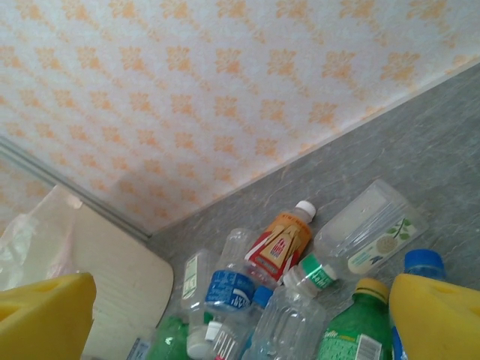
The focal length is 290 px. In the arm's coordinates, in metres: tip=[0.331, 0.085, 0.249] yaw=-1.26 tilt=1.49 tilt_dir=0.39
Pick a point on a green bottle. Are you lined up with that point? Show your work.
Green bottle: pixel (352, 330)
Where the gripper would land if lowered straight down: below the image
Error right in the image ~ -0.044 m
Error up in the image ~ 0.077 m
Image right, in the arm's axes = (cos(yaw), sin(yaw)) = (cos(-1.26), sin(-1.26)) = (0.306, -0.952)
Image up, in the arm's axes = (-sin(yaw), cos(yaw)) = (0.952, 0.306)
Move = error right * image right + error up * image up = -0.044 * (0.306, -0.952) + 0.077 * (0.952, 0.306) = (0.060, 0.065) m
Target = tip + move = (0.331, 0.085) + (0.060, 0.065) = (0.391, 0.150) m
Distance to move = sqrt(0.060**2 + 0.065**2) = 0.088 m
Lined up (within 0.02 m)? 0.088 >= 0.02, so no
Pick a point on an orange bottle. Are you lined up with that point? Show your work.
Orange bottle: pixel (280, 243)
Where the gripper would land if lowered straight down: below the image
Error right in the image ~ -0.101 m
Error up in the image ~ 0.216 m
Image right, in the arm's axes = (cos(yaw), sin(yaw)) = (cos(-1.26), sin(-1.26)) = (0.306, -0.952)
Image up, in the arm's axes = (-sin(yaw), cos(yaw)) = (0.952, 0.306)
Move = error right * image right + error up * image up = -0.101 * (0.306, -0.952) + 0.216 * (0.952, 0.306) = (0.175, 0.162) m
Target = tip + move = (0.331, 0.085) + (0.175, 0.162) = (0.506, 0.247) m
Distance to move = sqrt(0.175**2 + 0.162**2) = 0.238 m
Lined up (within 0.02 m)? 0.238 >= 0.02, so no
